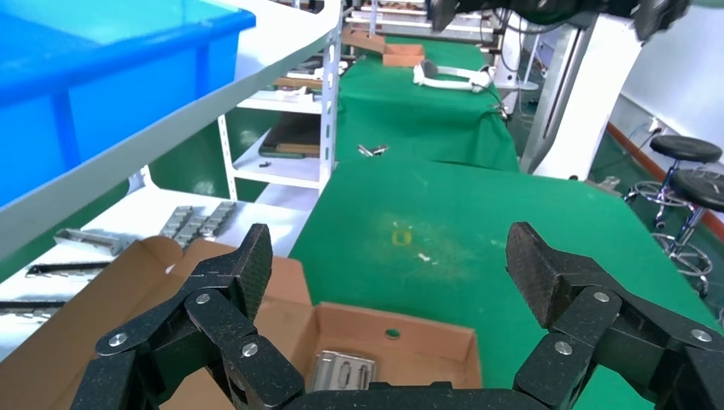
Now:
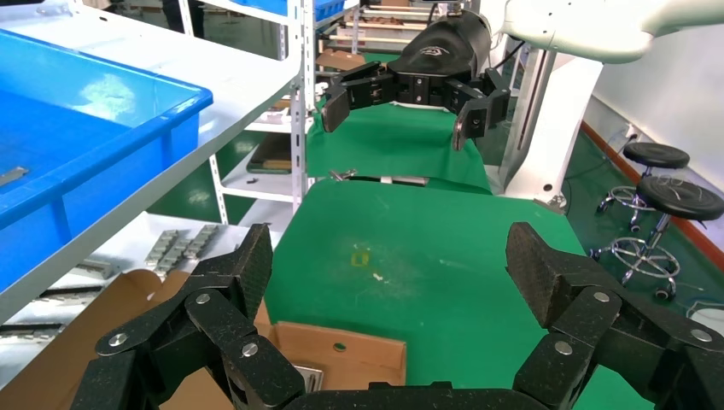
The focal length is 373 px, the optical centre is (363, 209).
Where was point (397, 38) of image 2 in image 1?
[414, 22]
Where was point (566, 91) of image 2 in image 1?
[599, 76]
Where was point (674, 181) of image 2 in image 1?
[711, 174]
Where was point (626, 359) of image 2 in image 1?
on the gripper
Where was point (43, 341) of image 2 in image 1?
[43, 320]
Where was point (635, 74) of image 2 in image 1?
[660, 66]
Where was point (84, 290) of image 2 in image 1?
[90, 267]
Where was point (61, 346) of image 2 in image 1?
[64, 322]
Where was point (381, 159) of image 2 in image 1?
[404, 141]
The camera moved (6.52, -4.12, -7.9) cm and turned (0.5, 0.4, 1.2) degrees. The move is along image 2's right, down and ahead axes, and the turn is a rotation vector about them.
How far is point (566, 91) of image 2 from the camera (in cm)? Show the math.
Match in image 1: (599, 76)
Lens distortion: small
Corrected for the turn = (599, 76) rotated by (-0.5, -0.4, -1.2) degrees = (592, 75)
Parallax in x = 592 - 566 = 26 px
Pixels from centre = 592 - 363 = 229 px
Depth = (focal length * move right - pixels from centre * move ahead) / parallax = (373 * 6.52 - 229 * (-7.9)) / 26 = (2431.96 - (-1809.1)) / 26 = 4241.06 / 26 = 163.1 cm
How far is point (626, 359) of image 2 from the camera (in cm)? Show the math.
Match in image 1: it moves with the camera, so can't triangulate
Depth by eye ~ 10.0 cm
